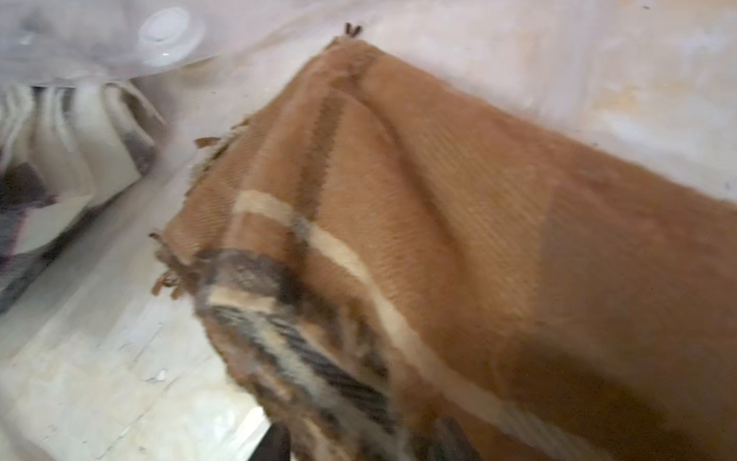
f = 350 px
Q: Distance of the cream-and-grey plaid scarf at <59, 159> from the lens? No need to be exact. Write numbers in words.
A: Two hundred eight millimetres
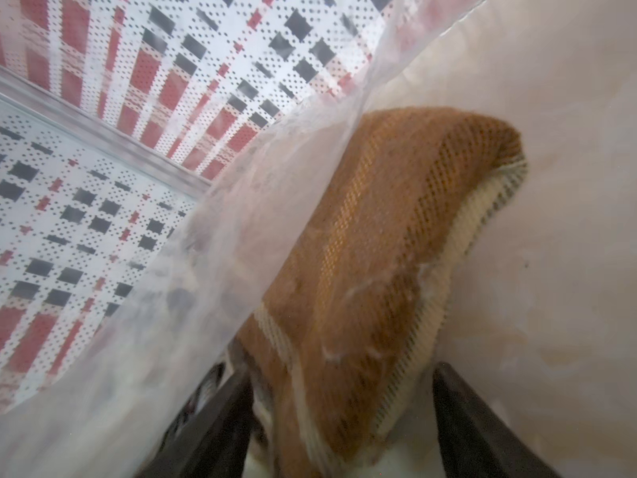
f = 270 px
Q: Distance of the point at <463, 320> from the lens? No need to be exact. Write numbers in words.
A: One hundred six millimetres
